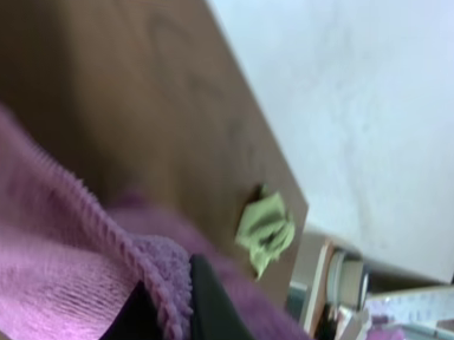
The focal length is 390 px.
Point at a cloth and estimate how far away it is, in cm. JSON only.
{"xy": [264, 237], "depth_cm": 66.7}
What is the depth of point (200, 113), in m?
0.523
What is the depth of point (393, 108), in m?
0.611
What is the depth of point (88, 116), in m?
0.356
